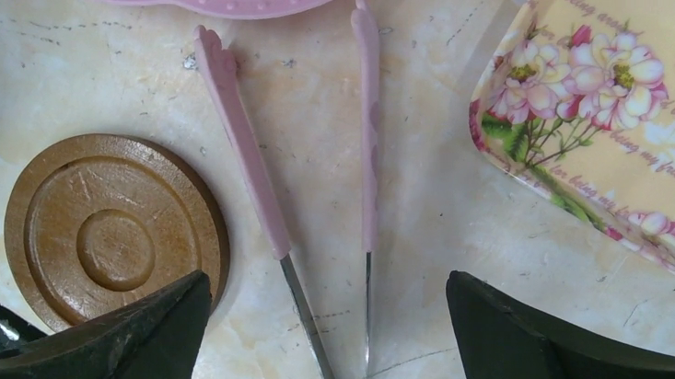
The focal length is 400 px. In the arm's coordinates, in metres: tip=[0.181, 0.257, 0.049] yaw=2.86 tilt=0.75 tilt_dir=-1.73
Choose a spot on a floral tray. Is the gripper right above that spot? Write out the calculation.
Floral tray: at (600, 109)
Going straight down, the gripper lands at: (341, 257)
Error right in the picture ~ 0.105 m
Error up in the picture ~ 0.065 m
Picture right, in the arm's axes = (cos(yaw), sin(yaw)) = (cos(2.86), sin(2.86)) = (-0.961, 0.278)
Picture up, in the arm's axes = (-sin(yaw), cos(yaw)) = (-0.278, -0.961)
Move = error right * picture right + error up * picture up = 0.105 * (-0.961, 0.278) + 0.065 * (-0.278, -0.961) = (-0.119, -0.033) m
New position = tip + move = (0.181, 0.257) + (-0.119, -0.033) = (0.062, 0.224) m
Length of the move = sqrt((-0.119)**2 + (-0.033)**2) = 0.123 m
Lined up (within 0.02 m)? 0.123 >= 0.02, so no
